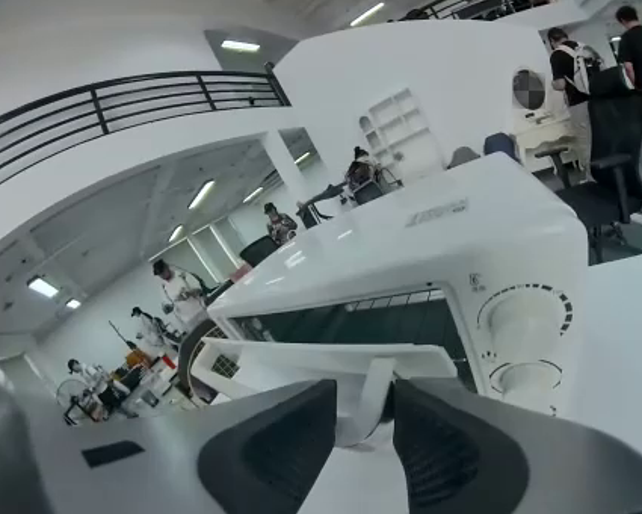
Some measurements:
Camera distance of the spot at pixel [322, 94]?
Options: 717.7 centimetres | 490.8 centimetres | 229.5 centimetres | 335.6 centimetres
335.6 centimetres
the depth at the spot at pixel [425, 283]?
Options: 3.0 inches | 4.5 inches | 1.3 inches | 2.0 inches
4.5 inches
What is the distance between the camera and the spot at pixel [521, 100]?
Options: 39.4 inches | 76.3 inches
76.3 inches
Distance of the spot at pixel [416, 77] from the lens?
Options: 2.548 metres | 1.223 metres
2.548 metres
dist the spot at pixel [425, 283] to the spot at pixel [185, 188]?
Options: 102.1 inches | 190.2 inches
190.2 inches
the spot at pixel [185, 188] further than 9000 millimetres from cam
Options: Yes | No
No
